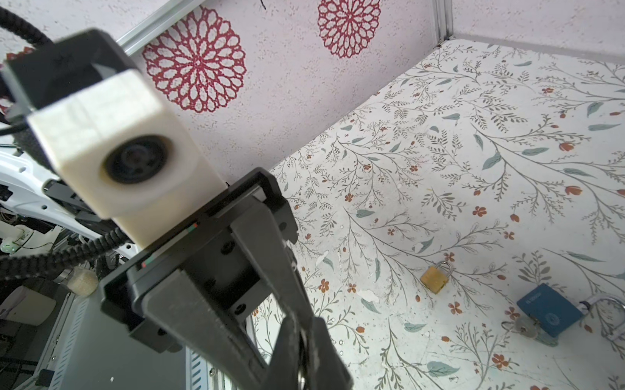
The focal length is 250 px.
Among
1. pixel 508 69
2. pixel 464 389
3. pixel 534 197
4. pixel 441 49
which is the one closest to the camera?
pixel 464 389

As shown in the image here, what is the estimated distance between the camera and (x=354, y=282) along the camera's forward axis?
0.390 m

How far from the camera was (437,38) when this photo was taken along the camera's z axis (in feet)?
2.387

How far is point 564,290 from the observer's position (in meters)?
0.286

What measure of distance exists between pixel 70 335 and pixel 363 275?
2.428 feet

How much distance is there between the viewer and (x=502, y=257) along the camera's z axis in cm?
32.8

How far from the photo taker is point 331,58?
65.0 centimetres

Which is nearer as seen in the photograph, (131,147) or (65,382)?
(131,147)

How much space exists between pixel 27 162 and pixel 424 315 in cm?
45.9

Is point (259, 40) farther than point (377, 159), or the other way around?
point (259, 40)

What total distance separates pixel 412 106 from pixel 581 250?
375mm

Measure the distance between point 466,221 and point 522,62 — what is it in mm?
362

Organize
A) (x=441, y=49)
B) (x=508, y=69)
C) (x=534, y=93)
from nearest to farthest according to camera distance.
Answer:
(x=534, y=93) < (x=508, y=69) < (x=441, y=49)

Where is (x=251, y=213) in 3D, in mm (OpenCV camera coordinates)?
(-30, 8, 125)

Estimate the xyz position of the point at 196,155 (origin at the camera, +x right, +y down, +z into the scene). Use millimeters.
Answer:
(-47, -15, 100)

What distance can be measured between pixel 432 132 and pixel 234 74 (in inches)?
17.79

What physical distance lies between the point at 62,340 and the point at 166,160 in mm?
850

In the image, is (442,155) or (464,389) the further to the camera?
(442,155)

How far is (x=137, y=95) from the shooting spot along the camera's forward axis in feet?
0.235

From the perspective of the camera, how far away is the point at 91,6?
0.431m

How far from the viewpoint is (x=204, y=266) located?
127 mm

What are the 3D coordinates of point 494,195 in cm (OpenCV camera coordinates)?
(26.2, 0.0, 37.5)

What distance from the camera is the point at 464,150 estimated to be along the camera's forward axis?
17.43 inches
